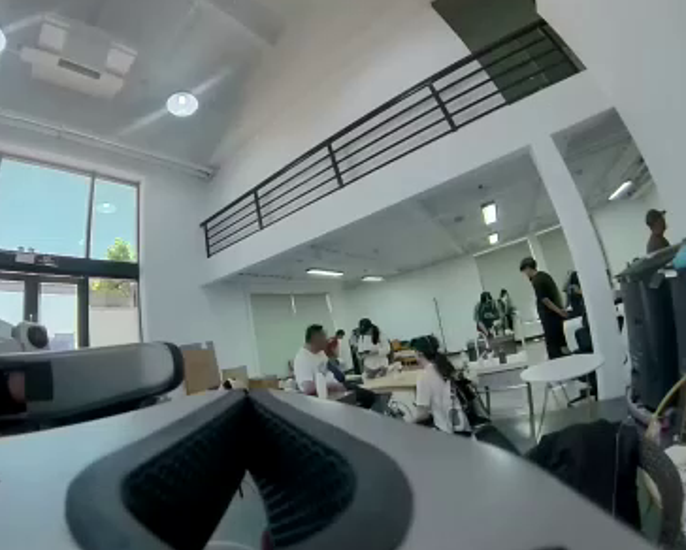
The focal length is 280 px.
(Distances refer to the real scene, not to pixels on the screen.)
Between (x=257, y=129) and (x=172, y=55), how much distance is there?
6.430 feet

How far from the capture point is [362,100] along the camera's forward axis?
3531mm

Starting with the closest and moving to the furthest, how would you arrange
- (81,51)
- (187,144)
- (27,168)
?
(81,51) → (27,168) → (187,144)

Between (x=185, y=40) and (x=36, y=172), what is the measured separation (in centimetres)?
321.2

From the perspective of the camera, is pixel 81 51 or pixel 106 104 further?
pixel 106 104

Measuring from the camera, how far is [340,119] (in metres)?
3.666

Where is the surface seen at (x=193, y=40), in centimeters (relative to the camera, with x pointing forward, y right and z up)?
(285.2, -189.7, 338.3)

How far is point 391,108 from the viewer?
3.341 m

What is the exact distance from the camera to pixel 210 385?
4.165m

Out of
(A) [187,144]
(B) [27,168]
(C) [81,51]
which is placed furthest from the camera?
(A) [187,144]

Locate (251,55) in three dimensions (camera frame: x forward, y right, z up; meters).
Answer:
(3.476, -1.197, 3.397)

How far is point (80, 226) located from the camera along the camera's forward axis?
3.110 metres

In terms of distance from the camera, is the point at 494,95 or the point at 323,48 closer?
the point at 494,95

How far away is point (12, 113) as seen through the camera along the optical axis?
1.938 meters

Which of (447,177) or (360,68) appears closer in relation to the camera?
(447,177)

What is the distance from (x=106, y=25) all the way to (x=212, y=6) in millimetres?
1493

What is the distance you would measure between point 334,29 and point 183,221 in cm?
424.6

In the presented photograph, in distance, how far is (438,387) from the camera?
2.126 m

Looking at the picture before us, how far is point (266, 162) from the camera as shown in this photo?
429.0 cm

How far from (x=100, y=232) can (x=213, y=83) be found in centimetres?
312.4

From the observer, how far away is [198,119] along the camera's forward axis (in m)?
4.050

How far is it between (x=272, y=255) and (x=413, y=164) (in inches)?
91.71

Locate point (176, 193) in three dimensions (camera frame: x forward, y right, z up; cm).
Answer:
(459.1, -311.4, 157.8)
